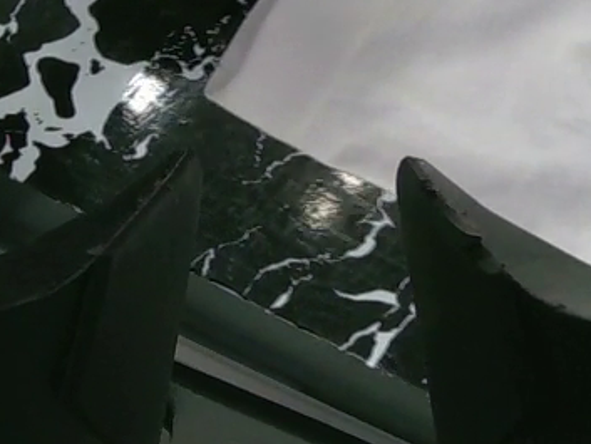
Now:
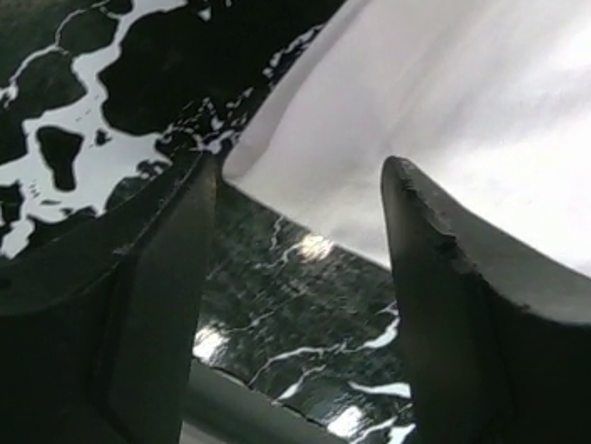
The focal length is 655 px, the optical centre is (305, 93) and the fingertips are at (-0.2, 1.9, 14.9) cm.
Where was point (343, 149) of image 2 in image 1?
[315, 69]
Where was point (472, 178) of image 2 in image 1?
[435, 92]
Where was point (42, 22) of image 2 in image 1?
out of view
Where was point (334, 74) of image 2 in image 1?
out of view
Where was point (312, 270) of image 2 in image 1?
[295, 186]
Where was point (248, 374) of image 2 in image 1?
[241, 285]
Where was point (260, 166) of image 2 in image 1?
[240, 85]
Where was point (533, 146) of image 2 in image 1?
[488, 61]
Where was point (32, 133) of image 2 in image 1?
[33, 64]
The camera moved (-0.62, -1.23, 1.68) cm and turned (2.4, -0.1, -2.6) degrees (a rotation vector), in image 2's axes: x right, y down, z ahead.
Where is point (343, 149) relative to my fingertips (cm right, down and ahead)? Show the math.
Match in image 1: (315, 69)
Lens distortion: small
Without the rotation = (315, 69) rotated by (-2.4, 0.1, 2.6) degrees = (317, 97)
Parallax in y = 97 − 149 = -52 px
Pixels from centre = 97 − 93 = 4 px
Depth = (focal length × move down − pixels from centre × move ahead) ÷ parallax = (655 × (-1.23) − 4 × 1.68) ÷ (-52) = (-805.65 − 6.72) ÷ (-52) = -812.37 ÷ (-52) = 15.6 cm
Right of the camera = (x − centre x) × depth ÷ focal length = (343 − 305) × 15.6 ÷ 655 = 0.9 cm
Down from the camera = (y − centre y) × depth ÷ focal length = (149 − 93) × 15.6 ÷ 655 = 1.3 cm
Offset = (right, down, depth) − fingertips = (0.9, 1.3, 15.6) − (-0.2, 1.9, 14.9) = (1.1, -0.6, 0.7) cm
Would the fingertips close on that exact spot? maybe
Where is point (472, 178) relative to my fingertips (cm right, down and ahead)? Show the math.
Match in image 1: (435, 92)
Lens distortion: small
Without the rotation = (435, 92) rotated by (-2.4, 0.1, 2.6) degrees = (436, 125)
Parallax in y = 125 − 178 = -53 px
Pixels from centre = 125 − 93 = 32 px
Depth = (focal length × move down − pixels from centre × move ahead) ÷ parallax = (655 × (-1.23) − 32 × 1.68) ÷ (-53) = (-805.65 − 53.76) ÷ (-53) = -859.41 ÷ (-53) = 16.2 cm
Right of the camera = (x − centre x) × depth ÷ focal length = (472 − 305) × 16.2 ÷ 655 = 4.1 cm
Down from the camera = (y − centre y) × depth ÷ focal length = (178 − 93) × 16.2 ÷ 655 = 2.1 cm
Offset = (right, down, depth) − fingertips = (4.1, 2.1, 16.2) − (-0.2, 1.9, 14.9) = (4.3, 0.2, 1.3) cm
Would the fingertips close on that exact spot? maybe
